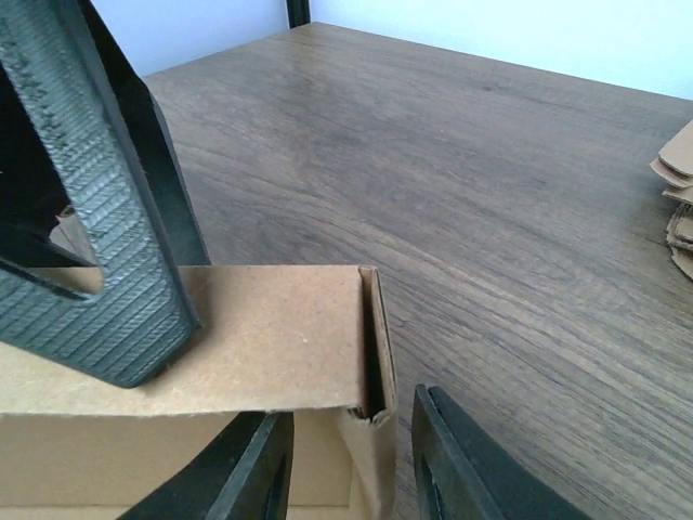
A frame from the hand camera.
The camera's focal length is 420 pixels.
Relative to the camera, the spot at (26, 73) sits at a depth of 0.060 metres.
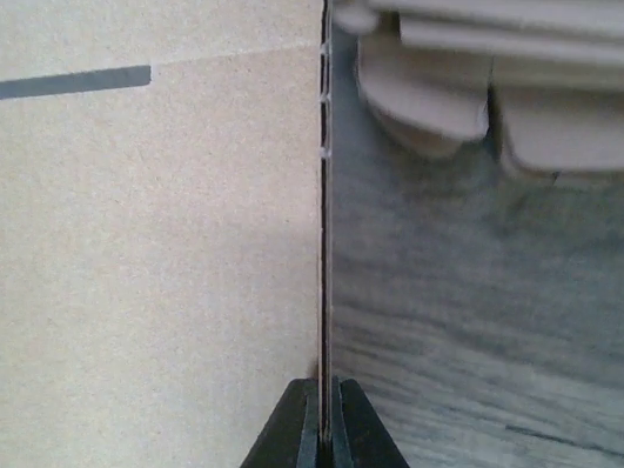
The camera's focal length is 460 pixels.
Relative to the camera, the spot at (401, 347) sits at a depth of 0.187 metres.
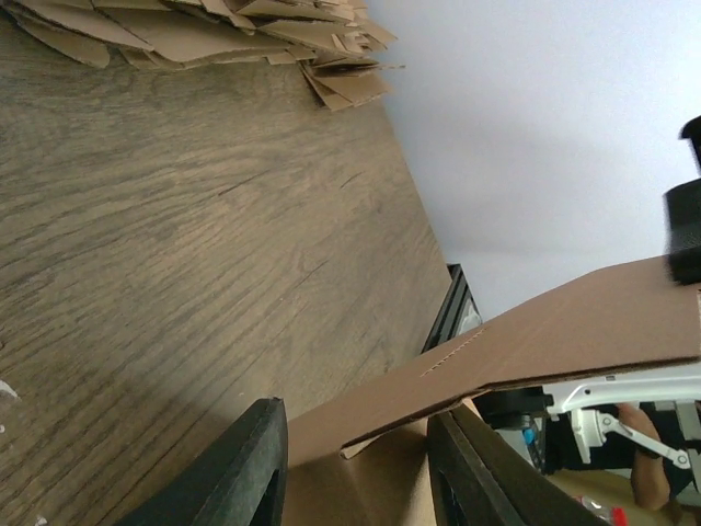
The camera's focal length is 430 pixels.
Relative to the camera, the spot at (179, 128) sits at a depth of 0.320 metres.
